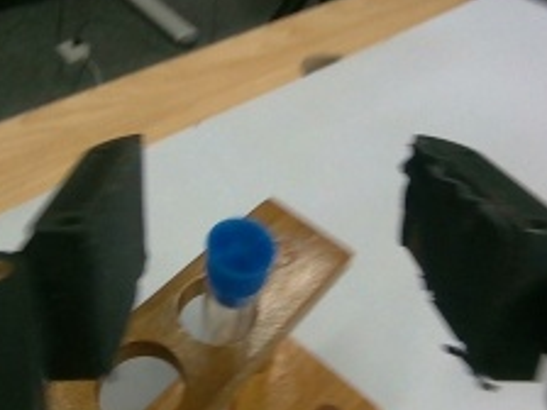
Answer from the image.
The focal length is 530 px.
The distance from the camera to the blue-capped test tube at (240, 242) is 12 cm.
